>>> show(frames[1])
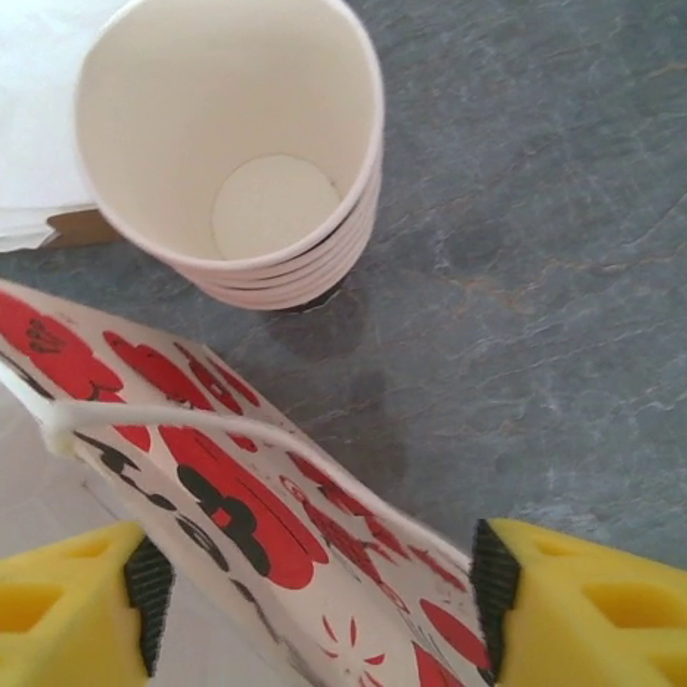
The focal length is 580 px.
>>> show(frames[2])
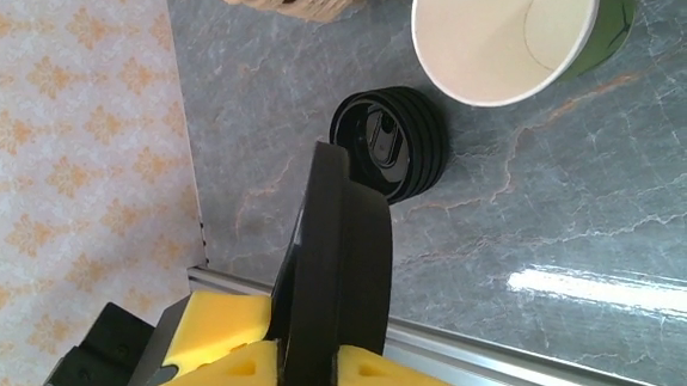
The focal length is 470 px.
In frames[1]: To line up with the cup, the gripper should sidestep left.
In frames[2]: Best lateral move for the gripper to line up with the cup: right.
